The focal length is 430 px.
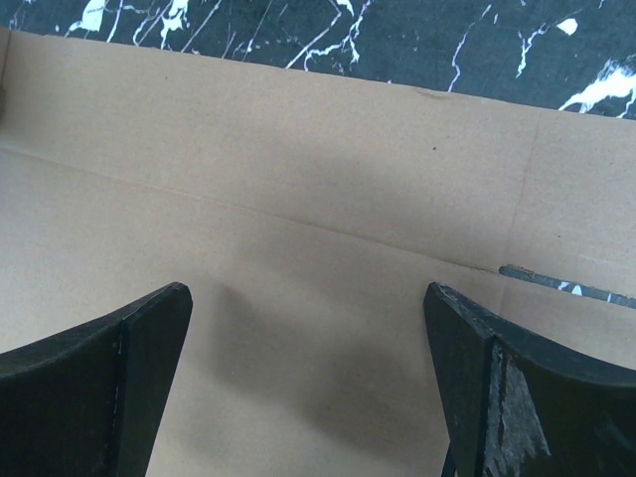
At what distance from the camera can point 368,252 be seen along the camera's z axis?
162 millimetres

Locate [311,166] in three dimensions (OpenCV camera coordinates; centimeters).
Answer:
(-0.3, -2.8, 17.1)

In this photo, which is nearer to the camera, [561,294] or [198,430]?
[561,294]

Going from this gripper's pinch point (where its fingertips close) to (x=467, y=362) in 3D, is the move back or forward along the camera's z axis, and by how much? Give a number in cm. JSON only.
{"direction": "back", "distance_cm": 4.2}

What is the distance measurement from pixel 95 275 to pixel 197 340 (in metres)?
0.060

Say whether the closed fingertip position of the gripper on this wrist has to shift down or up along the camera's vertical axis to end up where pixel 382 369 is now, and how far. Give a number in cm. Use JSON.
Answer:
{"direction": "down", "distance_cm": 2.9}

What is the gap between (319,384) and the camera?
163mm

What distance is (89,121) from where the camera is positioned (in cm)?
20.7

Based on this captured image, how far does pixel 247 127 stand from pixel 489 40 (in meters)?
0.098

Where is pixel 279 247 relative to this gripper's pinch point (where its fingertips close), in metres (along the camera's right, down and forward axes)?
(-0.010, -0.015, 0.023)

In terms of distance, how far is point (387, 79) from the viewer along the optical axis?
6.49 inches

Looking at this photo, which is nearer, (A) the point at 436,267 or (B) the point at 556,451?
(B) the point at 556,451

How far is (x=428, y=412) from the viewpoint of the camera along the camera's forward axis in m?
0.151

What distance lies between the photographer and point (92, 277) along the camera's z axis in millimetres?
199

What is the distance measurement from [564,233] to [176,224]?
15.1 centimetres

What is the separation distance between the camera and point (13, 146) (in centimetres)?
22.1

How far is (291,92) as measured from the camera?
0.176 meters

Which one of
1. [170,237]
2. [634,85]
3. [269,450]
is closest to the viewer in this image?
[634,85]

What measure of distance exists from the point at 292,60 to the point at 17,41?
15.6cm

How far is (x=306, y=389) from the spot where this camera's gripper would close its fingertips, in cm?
4.2

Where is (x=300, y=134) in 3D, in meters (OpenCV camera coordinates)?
(-0.007, -0.042, 0.174)

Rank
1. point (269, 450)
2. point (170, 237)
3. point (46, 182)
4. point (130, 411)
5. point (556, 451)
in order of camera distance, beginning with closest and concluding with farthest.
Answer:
point (556, 451) < point (130, 411) < point (269, 450) < point (170, 237) < point (46, 182)

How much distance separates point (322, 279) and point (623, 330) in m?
0.102

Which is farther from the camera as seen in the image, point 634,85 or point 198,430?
point 198,430

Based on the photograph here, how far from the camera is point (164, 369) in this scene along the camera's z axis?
12.7cm

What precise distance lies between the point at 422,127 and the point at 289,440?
0.129 m

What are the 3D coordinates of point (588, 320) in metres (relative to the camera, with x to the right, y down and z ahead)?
(0.089, 0.027, 0.138)
